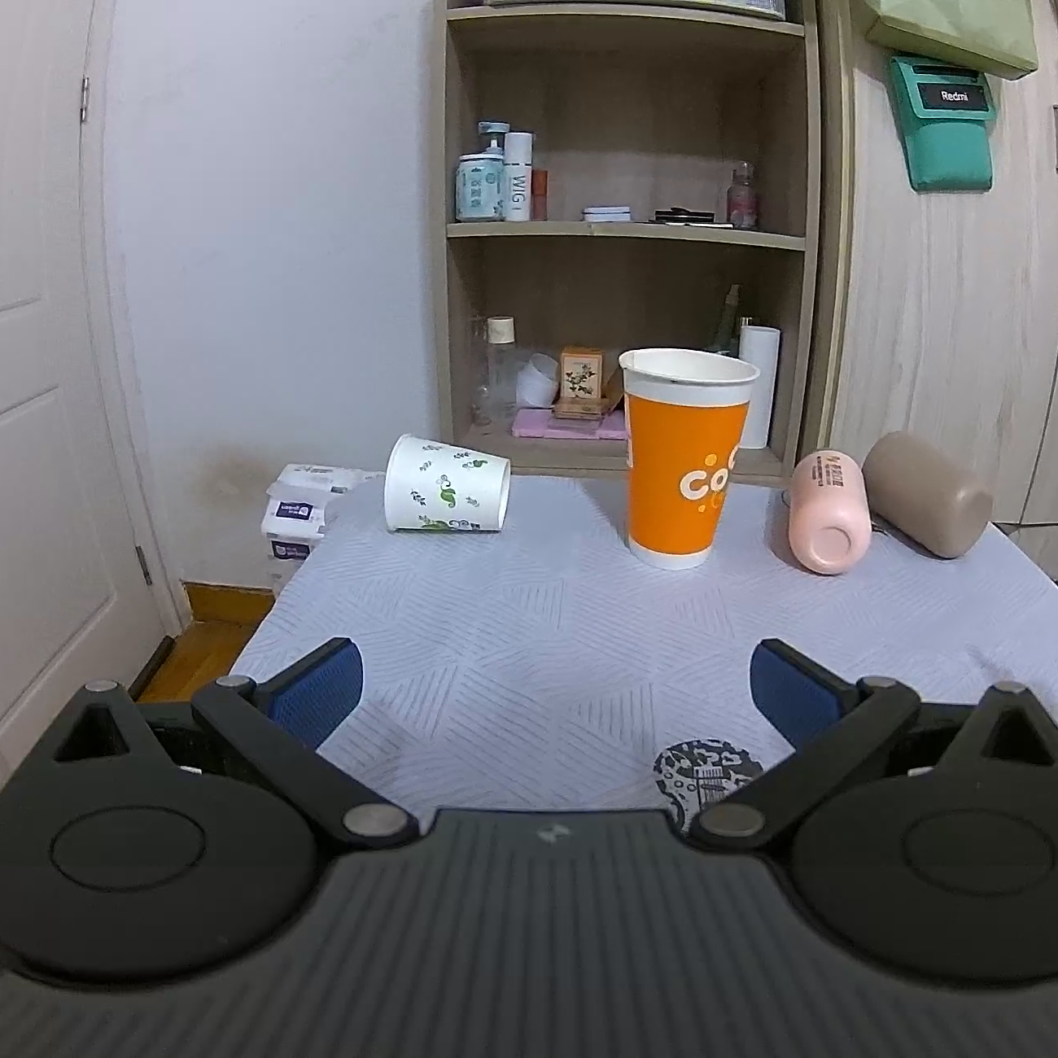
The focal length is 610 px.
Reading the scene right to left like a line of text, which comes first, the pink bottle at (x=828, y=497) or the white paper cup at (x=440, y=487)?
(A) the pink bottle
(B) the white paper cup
(A)
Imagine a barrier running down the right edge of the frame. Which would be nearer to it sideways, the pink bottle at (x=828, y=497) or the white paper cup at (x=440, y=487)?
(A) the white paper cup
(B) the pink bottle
(B)
